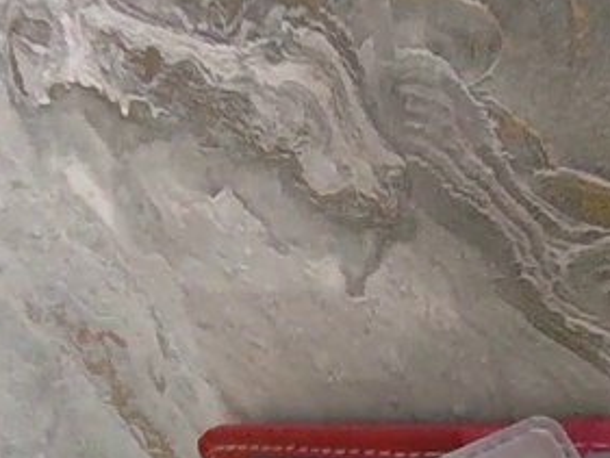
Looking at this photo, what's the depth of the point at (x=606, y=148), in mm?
87 mm

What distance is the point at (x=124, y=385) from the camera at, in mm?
181 mm

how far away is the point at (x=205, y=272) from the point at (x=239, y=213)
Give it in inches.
0.7 in

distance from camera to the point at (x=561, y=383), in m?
0.100 m

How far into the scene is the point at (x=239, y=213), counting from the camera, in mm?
136 mm

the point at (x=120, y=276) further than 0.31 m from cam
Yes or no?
no

